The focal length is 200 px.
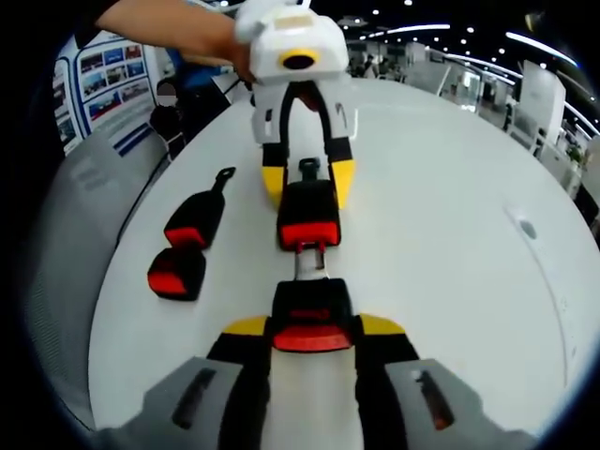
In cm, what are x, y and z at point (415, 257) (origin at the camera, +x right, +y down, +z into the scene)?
(9.3, 2.4, 15.1)

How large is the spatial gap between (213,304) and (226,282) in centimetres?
2.2

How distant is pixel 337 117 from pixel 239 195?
0.481ft

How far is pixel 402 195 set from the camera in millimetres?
204

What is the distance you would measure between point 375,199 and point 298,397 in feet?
0.641

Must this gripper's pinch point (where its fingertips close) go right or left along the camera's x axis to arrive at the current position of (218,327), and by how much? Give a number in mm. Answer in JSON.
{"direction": "left", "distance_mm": 71}

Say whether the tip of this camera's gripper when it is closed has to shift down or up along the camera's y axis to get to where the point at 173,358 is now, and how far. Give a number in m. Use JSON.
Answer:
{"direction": "down", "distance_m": 0.041}

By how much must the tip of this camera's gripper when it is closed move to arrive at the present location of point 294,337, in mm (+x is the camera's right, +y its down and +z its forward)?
(-11, -4, -30)

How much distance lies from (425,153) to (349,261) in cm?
25.3

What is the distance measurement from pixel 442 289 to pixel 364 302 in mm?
68

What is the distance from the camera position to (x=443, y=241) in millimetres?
157

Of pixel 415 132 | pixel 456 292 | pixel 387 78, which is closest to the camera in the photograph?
pixel 456 292

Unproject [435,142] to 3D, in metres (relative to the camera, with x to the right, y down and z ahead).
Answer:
(0.253, -0.171, 0.303)

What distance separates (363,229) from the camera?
0.177 m

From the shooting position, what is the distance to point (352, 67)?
4324 mm

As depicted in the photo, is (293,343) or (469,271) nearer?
(293,343)

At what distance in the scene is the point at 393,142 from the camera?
300 millimetres

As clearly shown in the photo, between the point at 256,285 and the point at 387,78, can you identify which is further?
the point at 387,78

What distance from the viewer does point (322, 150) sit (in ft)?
0.951

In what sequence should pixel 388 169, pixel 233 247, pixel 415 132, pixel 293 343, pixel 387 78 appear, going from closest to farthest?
1. pixel 293 343
2. pixel 233 247
3. pixel 388 169
4. pixel 415 132
5. pixel 387 78

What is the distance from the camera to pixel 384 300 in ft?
0.427

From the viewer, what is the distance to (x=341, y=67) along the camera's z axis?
111 mm

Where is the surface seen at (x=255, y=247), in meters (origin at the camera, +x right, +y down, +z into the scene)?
(-0.047, 0.016, 0.175)

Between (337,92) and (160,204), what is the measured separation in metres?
0.291

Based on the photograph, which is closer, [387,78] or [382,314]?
[382,314]

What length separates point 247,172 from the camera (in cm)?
26.7

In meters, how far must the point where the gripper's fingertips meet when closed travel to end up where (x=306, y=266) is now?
0.045
